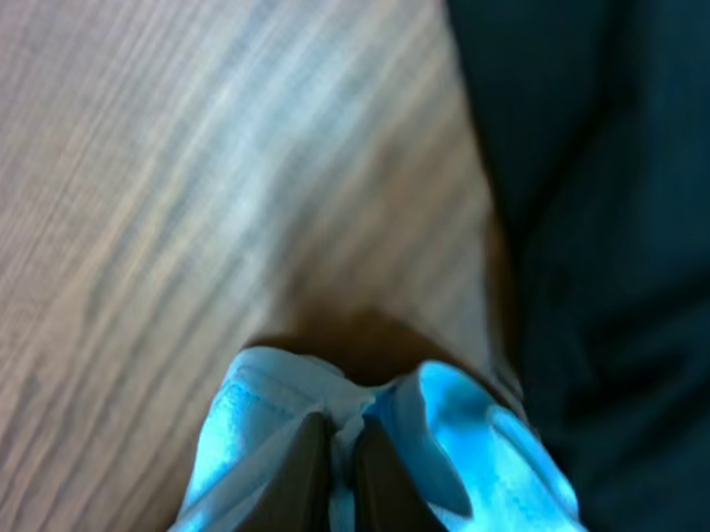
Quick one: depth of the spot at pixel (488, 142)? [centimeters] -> 12.5cm
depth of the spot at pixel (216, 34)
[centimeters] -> 12.6cm
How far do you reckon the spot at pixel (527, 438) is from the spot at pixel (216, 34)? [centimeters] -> 14.2cm
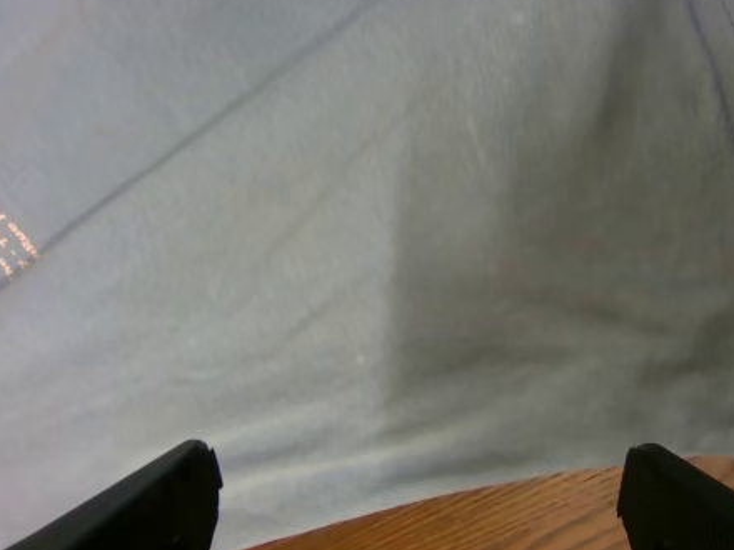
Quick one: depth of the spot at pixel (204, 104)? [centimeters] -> 18.0cm
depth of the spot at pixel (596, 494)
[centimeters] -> 18.5cm
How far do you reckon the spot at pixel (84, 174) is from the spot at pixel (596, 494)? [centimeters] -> 21.6cm
